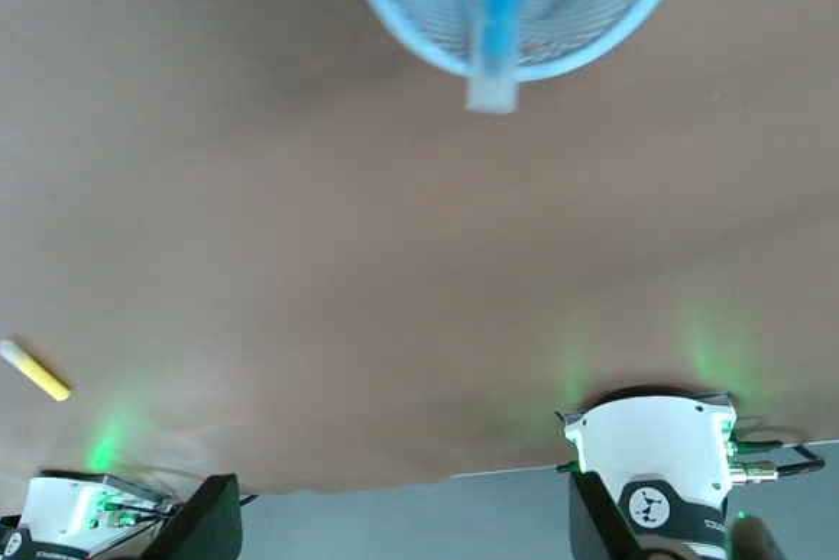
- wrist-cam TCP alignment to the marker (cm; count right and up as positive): +2.9, +14.3
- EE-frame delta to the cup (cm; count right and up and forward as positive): +0.1, +13.9, +2.9
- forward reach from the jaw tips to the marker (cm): 2.8
